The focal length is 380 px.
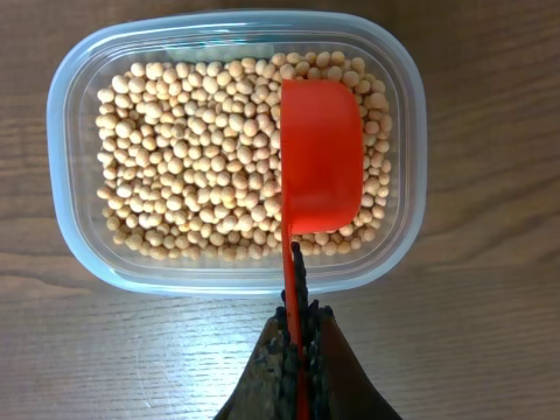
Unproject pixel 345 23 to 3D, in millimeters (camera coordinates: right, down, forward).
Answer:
(27, -75, 150)

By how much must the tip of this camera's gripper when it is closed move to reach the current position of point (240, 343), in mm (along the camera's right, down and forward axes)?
(-27, 52, 151)

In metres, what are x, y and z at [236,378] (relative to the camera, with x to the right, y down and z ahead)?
(-0.029, 0.111, 0.249)

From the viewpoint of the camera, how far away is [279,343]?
76mm

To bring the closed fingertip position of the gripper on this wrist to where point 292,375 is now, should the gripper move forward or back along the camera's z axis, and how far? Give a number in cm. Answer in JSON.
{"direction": "back", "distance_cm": 2.9}

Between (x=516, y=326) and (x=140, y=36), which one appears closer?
(x=140, y=36)

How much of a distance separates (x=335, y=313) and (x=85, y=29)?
0.230 meters

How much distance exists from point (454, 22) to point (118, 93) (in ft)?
0.612

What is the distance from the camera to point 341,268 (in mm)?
166

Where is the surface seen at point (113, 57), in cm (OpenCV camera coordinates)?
(-7.1, -6.5, 16.1)

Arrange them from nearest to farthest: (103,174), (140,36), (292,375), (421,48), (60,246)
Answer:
(292,375)
(140,36)
(103,174)
(421,48)
(60,246)

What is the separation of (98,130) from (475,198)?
209 millimetres

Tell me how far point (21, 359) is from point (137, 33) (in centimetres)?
23.1

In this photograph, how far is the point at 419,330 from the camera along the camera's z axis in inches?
9.33

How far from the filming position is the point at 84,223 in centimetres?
17.0

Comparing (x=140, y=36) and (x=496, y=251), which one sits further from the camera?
(x=496, y=251)

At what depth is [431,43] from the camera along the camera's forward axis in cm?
21.5

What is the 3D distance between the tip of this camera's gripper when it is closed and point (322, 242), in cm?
8.3

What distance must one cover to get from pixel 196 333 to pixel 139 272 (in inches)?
3.61

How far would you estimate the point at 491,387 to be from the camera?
238mm

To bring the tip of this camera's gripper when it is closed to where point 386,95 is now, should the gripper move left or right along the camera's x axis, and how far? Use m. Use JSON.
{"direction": "right", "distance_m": 0.044}

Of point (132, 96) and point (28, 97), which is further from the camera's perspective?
point (28, 97)

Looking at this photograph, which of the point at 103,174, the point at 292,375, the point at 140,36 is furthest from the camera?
the point at 103,174

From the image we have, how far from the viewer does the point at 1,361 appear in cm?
25.8

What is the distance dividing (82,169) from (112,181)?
1.4 centimetres

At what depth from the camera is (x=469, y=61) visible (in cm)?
21.5

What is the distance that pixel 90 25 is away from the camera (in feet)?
0.742
